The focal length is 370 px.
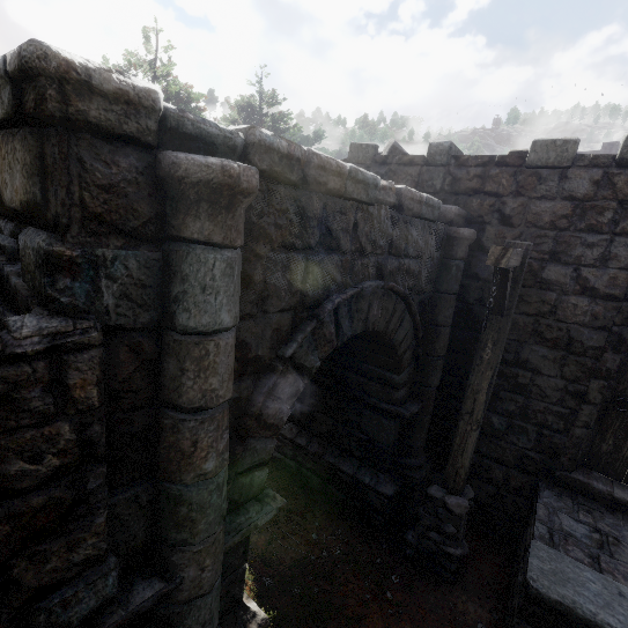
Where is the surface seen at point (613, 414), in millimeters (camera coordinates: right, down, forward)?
(4367, 1476, 5511)

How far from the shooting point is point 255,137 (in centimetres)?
234

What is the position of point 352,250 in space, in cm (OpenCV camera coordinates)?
(36, -61, 362)

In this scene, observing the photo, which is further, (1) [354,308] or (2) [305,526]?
(2) [305,526]

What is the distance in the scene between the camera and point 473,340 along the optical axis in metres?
6.10

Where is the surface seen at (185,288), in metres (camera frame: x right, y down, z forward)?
(-0.72, -0.14, 2.06)

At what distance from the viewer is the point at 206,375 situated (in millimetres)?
2214

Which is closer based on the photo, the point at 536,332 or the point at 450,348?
the point at 536,332

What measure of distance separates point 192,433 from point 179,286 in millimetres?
918

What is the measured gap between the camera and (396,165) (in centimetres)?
648

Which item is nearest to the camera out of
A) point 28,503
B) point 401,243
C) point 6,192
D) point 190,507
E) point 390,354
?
point 28,503

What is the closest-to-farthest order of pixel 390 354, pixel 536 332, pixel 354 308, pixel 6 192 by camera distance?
pixel 6 192, pixel 354 308, pixel 390 354, pixel 536 332

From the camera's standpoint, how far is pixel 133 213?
1902 mm

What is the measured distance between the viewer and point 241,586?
3.52m

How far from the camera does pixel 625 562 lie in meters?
4.39

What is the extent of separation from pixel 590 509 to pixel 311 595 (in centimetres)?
408

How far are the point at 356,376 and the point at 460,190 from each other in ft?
10.9

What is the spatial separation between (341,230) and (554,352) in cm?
412

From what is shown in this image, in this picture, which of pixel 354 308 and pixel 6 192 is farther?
pixel 354 308

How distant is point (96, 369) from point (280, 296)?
1477 mm

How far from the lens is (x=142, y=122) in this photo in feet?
5.94

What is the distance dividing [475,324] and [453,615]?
4075 mm

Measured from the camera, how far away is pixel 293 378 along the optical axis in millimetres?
3323
